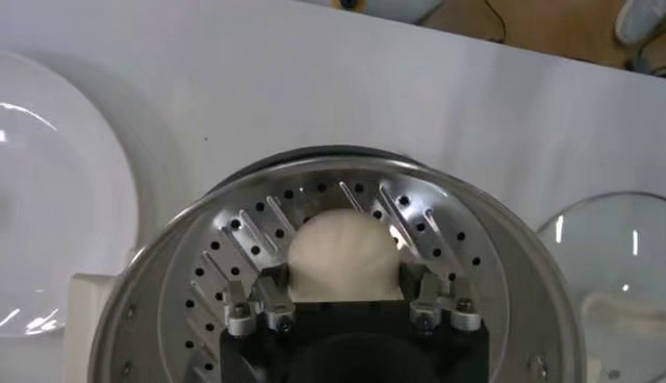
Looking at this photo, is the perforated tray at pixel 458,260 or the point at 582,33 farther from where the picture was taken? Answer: point at 582,33
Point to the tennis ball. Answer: no tennis ball visible
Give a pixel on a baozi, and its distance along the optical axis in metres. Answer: 343,250, 0.227 m
